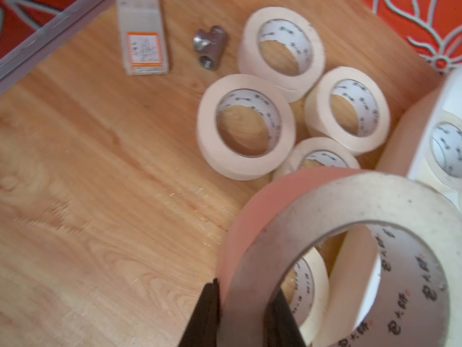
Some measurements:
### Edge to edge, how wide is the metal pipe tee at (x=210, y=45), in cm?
3.9 cm wide.

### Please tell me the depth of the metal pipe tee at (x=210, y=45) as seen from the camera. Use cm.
Around 27.7 cm.

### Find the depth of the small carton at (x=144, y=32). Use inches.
Close to 10.3 in.

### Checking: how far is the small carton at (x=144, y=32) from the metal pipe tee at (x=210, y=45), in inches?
Estimated: 3.1 in.

